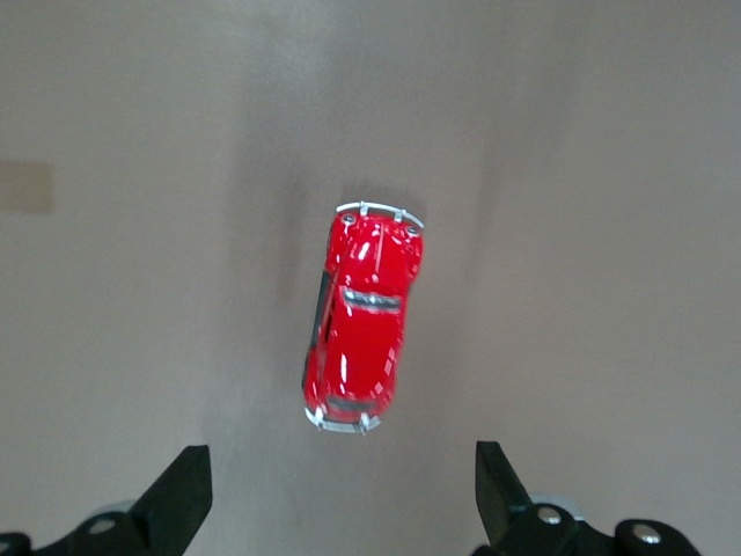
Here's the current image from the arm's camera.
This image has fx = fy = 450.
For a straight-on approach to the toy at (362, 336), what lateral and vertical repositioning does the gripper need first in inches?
0.2 to the right; 1.4 up

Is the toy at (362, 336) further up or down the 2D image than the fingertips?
up

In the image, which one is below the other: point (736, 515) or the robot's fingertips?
point (736, 515)

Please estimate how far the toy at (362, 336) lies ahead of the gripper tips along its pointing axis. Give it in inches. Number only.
1.5

